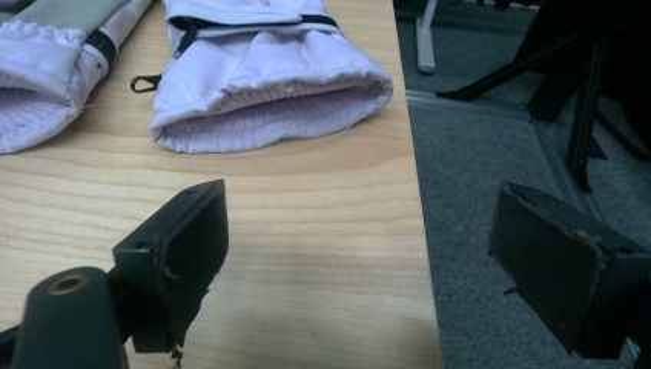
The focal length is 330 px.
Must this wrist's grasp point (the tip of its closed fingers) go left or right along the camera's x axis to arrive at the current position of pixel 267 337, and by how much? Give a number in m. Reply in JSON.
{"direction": "left", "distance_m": 0.028}

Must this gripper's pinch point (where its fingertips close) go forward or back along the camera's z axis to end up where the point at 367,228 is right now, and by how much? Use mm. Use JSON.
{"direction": "forward", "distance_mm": 29}

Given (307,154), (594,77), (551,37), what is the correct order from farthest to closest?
(551,37) → (594,77) → (307,154)

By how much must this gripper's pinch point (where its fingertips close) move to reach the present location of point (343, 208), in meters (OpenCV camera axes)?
(-0.001, 0.004, 0.035)

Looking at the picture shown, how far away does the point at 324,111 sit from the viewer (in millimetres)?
169

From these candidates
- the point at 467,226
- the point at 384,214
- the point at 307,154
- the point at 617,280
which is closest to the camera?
the point at 617,280

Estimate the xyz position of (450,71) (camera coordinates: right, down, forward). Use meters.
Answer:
(0.524, -0.469, 1.386)

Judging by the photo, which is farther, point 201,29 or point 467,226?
point 467,226

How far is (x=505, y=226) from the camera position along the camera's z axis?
85mm

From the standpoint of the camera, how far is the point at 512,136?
1.14 meters

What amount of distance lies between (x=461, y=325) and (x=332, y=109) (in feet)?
2.31

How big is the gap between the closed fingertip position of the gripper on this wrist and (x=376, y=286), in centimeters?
3.6

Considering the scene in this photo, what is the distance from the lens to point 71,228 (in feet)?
0.43

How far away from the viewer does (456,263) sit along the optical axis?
0.81m

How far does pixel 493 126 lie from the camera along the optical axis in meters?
1.17

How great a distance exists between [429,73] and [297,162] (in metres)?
1.35

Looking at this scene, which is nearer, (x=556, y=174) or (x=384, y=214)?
(x=384, y=214)

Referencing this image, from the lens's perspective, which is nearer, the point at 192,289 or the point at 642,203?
the point at 192,289

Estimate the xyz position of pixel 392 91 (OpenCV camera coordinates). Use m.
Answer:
(0.035, -0.048, 0.174)

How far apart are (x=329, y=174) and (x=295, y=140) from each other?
0.092ft

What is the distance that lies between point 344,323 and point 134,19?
9.36 inches

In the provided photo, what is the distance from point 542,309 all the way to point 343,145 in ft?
0.39

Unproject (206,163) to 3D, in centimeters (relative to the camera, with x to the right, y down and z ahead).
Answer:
(-5.6, -1.0, 15.9)

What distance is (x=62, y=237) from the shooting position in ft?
0.42

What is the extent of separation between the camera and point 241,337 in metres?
0.11

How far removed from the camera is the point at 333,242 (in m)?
0.14

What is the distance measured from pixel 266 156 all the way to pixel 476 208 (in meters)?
0.89
